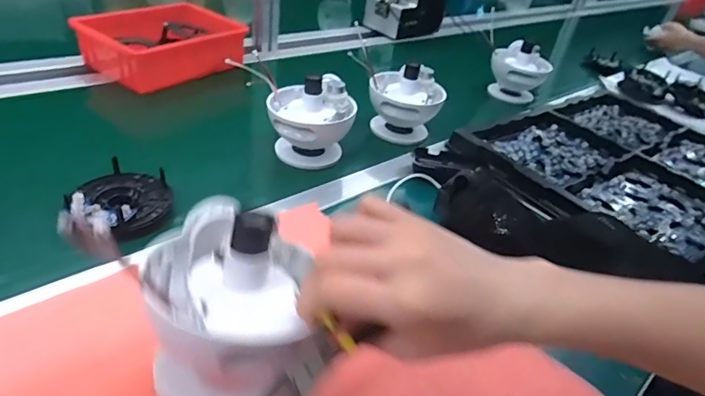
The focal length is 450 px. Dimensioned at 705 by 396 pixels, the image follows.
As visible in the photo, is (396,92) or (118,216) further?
(396,92)

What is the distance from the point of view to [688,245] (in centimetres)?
56.2

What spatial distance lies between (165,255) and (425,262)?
0.524 feet

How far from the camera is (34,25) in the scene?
1118mm

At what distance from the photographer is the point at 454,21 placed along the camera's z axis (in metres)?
1.202

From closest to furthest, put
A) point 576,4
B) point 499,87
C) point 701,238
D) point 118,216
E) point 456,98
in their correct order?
1. point 118,216
2. point 701,238
3. point 499,87
4. point 456,98
5. point 576,4

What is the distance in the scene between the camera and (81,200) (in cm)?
45.3

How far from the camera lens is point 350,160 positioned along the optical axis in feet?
2.562

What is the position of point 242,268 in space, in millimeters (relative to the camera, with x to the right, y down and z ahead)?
(-66, 42, 270)

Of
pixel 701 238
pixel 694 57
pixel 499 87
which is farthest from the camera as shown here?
pixel 694 57

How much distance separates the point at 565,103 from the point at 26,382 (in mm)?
919

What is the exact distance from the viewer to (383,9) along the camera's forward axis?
1122 millimetres

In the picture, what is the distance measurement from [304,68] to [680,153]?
745mm

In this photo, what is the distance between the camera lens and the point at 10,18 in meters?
1.075

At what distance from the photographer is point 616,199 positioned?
0.641m

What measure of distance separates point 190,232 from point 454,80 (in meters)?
0.866

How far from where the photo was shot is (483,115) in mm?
1017

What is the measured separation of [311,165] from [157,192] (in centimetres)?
21.0

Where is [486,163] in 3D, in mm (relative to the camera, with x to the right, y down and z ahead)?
(196, -51, 661)

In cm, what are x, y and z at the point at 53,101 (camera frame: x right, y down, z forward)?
(-46.3, -14.9, 69.9)

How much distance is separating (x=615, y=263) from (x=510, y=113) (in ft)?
1.828

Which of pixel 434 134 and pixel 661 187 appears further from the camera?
pixel 434 134

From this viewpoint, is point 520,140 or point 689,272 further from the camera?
point 520,140
